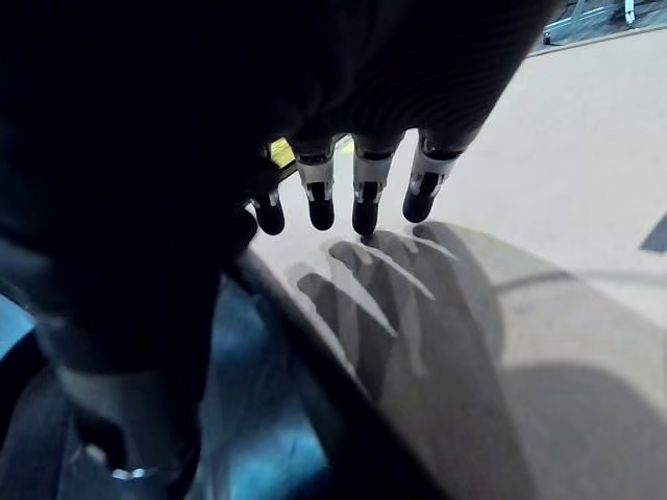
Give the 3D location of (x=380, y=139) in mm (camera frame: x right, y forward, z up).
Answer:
(20, 103, 40)

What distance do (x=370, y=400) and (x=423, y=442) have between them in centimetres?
2.7

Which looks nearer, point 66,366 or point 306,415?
point 66,366

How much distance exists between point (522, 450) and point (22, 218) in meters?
0.109

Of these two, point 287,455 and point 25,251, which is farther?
point 287,455

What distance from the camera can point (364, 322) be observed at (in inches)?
5.19

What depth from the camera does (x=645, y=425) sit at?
0.209 feet

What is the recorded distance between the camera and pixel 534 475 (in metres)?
0.066

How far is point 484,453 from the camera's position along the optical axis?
73mm

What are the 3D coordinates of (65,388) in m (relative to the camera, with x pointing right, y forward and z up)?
(-0.063, 0.083, -0.031)

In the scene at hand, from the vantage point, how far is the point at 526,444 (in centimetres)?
7.1

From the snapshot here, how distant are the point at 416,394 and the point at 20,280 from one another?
0.314 feet

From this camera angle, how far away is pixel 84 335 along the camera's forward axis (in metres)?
0.070

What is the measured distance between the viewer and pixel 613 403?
6.9 cm

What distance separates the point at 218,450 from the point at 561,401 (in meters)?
0.108

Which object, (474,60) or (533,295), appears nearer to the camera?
(474,60)

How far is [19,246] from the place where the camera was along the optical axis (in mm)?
64

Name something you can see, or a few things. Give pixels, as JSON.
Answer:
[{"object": "brown cardboard", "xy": [542, 188]}]
